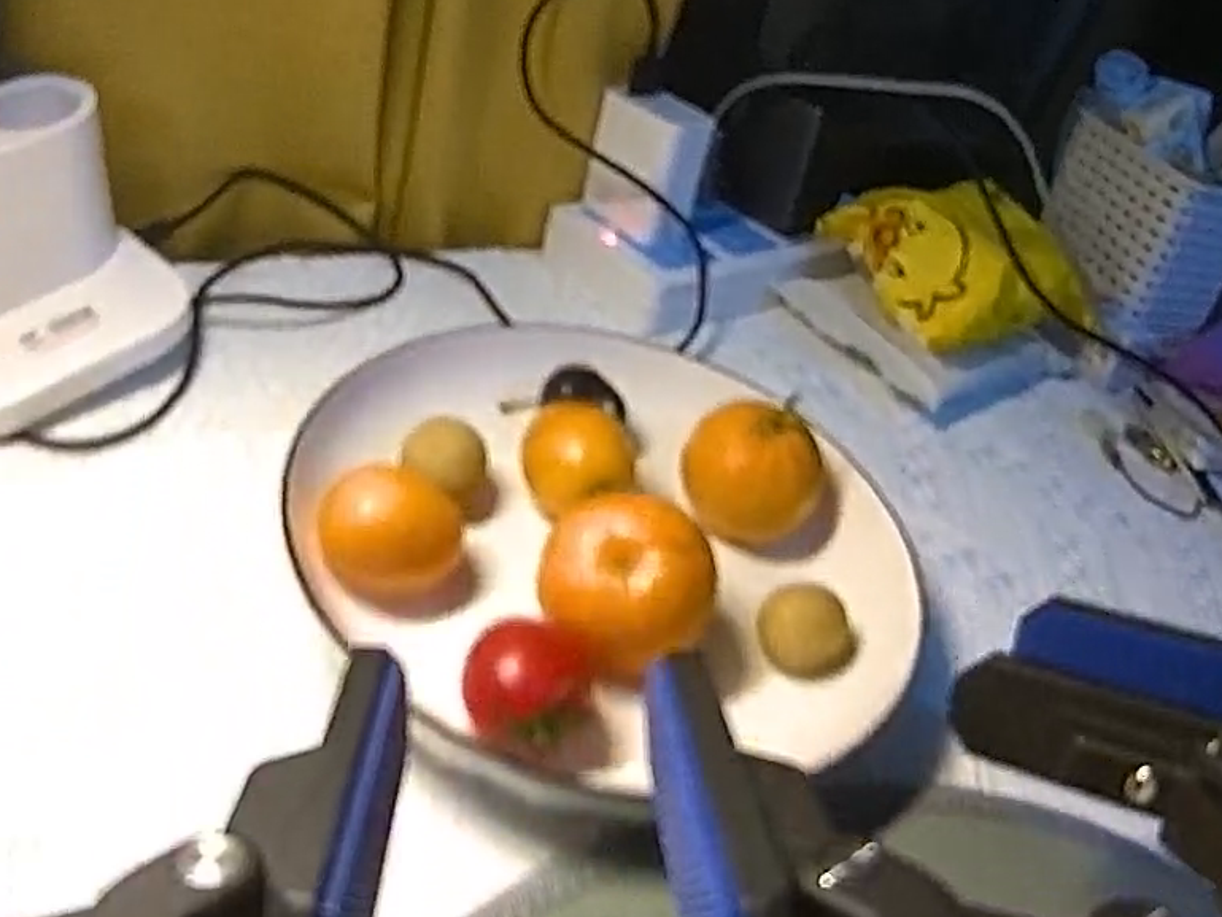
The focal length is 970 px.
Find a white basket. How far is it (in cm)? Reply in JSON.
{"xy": [1157, 242], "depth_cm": 42.6}
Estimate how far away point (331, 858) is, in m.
0.078
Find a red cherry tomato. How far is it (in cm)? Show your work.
Location: (529, 673)
Endpoints: (465, 662), (583, 701)
Apparent size = √((583 - 465)² + (701 - 662)²) = 124 px
Actual size ≈ 2.7 cm
Depth = focal length · actual size / apparent size = 970 · 2.7 / 124 = 21.1 cm
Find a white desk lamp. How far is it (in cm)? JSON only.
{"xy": [10, 285], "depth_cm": 28.8}
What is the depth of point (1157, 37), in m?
0.648
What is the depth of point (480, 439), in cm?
27.6
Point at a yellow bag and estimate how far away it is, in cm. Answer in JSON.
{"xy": [936, 256], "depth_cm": 38.3}
